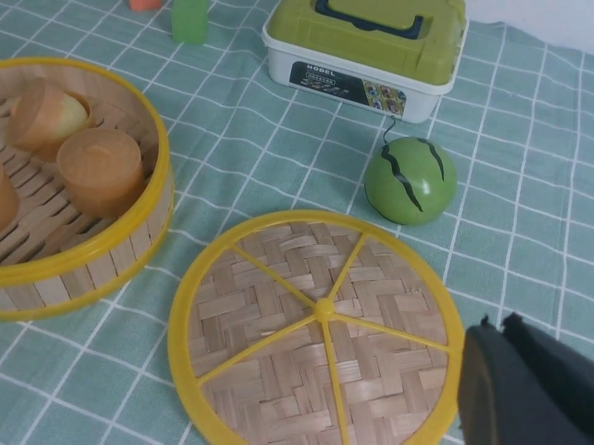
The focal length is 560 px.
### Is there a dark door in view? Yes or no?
no

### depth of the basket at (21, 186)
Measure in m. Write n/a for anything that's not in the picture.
about 0.443 metres

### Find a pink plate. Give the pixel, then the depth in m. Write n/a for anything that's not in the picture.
n/a

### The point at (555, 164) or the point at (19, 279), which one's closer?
the point at (19, 279)

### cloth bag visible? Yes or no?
no

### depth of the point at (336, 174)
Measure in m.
about 0.517 metres

